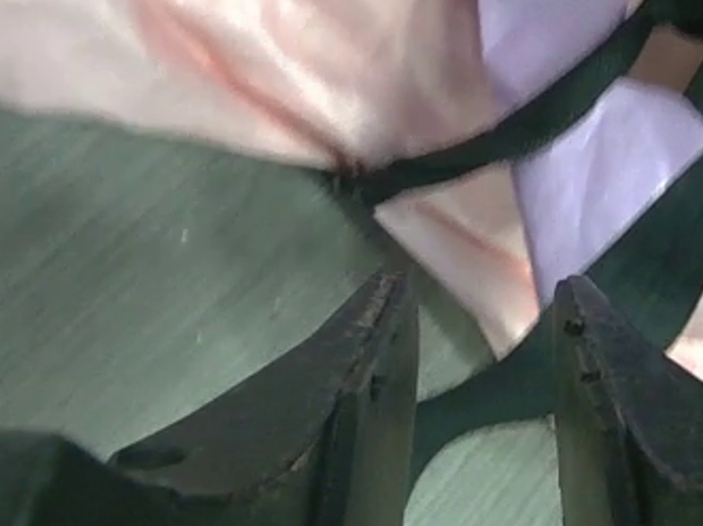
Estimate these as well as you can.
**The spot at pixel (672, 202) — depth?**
Estimated at 0.175 meters.

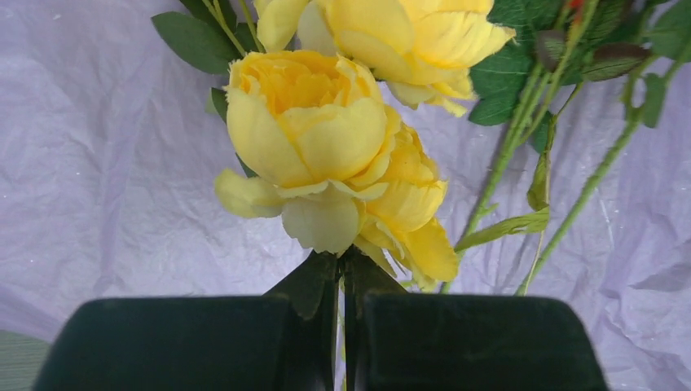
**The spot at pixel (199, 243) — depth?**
Estimated at 0.211 meters.

